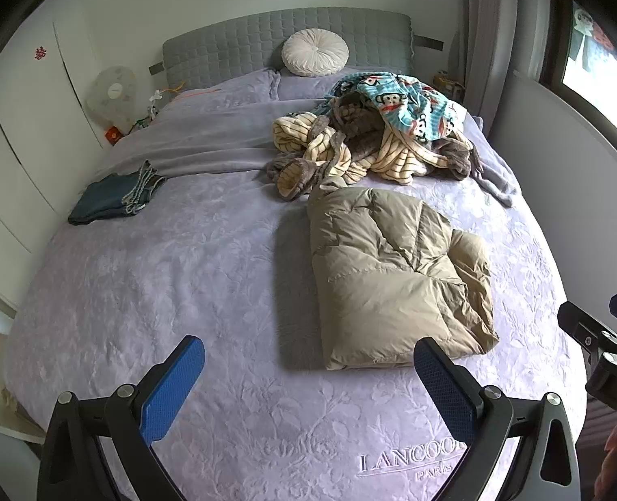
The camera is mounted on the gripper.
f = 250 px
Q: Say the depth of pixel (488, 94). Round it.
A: Around 91 cm.
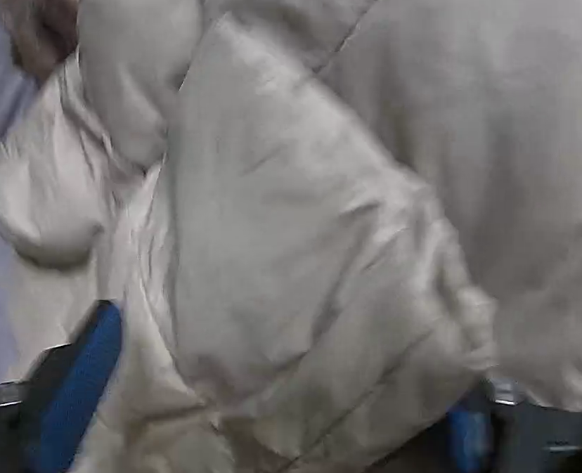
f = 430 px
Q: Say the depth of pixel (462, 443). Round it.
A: Around 7 cm.
